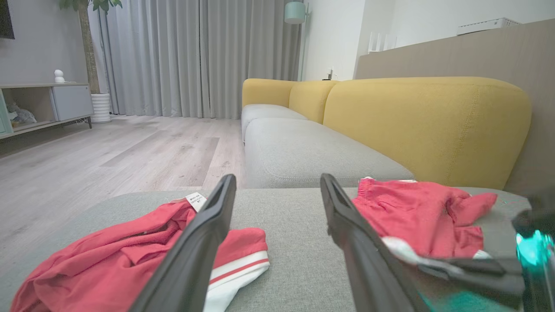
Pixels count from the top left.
Input: Which of point (380, 76) and point (178, 58) is at the greater distance from the camera?
Output: point (178, 58)
Input: Can you estimate how far point (439, 132) is from point (380, 76)?
Output: 3.2 ft
Input: Please give distance of point (162, 177) from point (230, 36).
Output: 9.1 ft
Input: Looking at this photo, what's the depth of point (123, 69)?
Output: 10.0 ft
